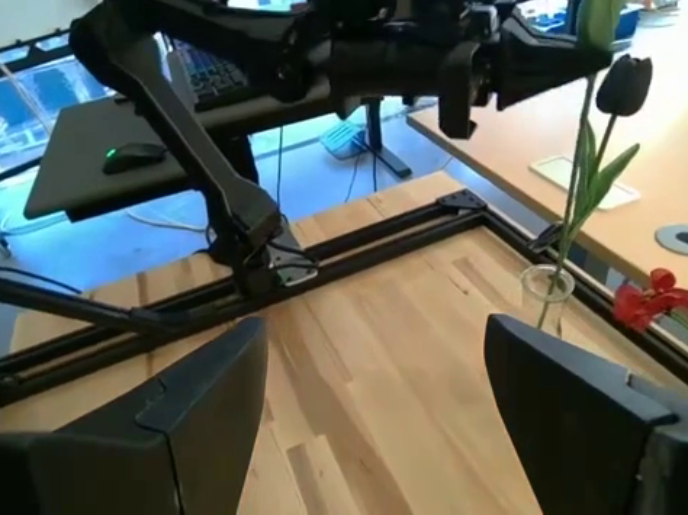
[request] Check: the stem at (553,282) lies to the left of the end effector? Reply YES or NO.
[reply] NO
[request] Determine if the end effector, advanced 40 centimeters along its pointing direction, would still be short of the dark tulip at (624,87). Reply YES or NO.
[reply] NO
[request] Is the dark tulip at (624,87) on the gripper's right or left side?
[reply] For the dark tulip at (624,87), it's right.
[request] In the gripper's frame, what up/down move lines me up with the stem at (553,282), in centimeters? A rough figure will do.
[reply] It's 12 centimeters down in the gripper's frame.
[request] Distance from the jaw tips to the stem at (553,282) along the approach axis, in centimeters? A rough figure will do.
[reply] 31 centimeters in the pointing direction.
